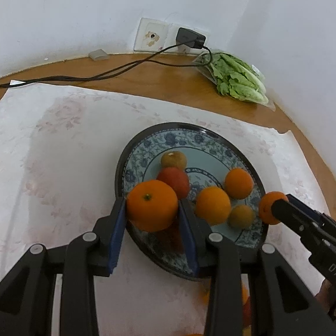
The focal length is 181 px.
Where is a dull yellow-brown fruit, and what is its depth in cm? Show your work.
Location: (173, 160)
Opposite edges: (161, 158), (186, 161)
Span in pixels = √((186 - 161)² + (161 - 158)²) = 25 px
True span ≈ 2.5 cm
Distance = focal length · true span / span in pixels = 181 · 2.5 / 25 = 18.1 cm
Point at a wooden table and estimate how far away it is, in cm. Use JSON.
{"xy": [158, 83], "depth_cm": 31.3}
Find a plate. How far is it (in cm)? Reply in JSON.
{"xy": [146, 144], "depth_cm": 18.8}
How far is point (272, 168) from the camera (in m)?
0.251
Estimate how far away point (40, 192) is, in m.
0.136
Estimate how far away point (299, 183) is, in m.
0.250
